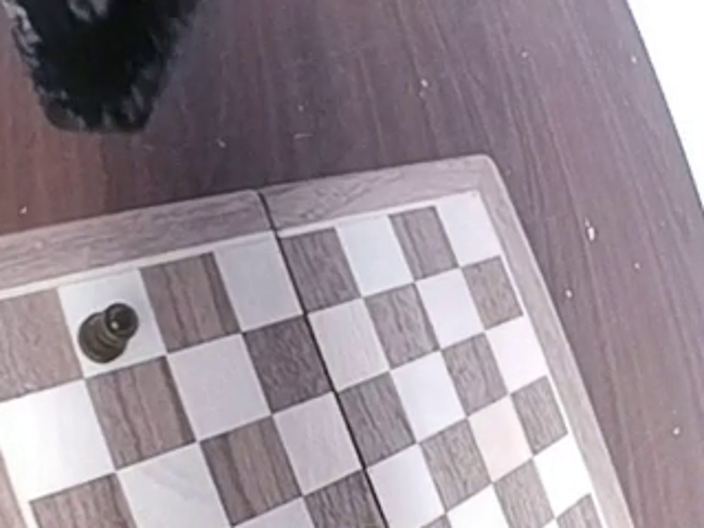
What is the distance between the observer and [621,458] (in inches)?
15.61

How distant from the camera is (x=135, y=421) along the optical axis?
0.228 metres

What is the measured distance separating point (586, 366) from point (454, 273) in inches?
4.92

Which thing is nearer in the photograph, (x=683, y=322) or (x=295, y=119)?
(x=295, y=119)

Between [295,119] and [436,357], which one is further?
[295,119]

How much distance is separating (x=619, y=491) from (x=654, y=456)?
8.3 cm

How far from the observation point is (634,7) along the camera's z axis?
645 millimetres

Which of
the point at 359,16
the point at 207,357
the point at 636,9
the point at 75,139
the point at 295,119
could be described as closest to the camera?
the point at 207,357

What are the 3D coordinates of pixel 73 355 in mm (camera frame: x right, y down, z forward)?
(-88, 29, 223)

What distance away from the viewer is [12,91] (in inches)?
10.40

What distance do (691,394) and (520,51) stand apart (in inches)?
10.15

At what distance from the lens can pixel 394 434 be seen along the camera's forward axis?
0.929 ft

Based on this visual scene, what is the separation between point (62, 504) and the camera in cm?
20.5

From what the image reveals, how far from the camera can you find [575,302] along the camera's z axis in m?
0.417

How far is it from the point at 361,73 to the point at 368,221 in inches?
4.11

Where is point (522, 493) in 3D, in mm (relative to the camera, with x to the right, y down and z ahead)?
(74, 100, 310)

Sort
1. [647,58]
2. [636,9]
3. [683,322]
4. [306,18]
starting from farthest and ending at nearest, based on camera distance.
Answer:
[636,9], [647,58], [683,322], [306,18]

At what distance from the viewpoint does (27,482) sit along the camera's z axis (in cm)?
20.1

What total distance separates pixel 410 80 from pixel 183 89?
5.46 inches

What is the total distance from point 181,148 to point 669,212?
0.380m

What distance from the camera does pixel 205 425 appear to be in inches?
9.48

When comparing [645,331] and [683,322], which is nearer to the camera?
[645,331]

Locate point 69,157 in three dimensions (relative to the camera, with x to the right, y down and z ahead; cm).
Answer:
(-10.8, -4.1, 27.1)
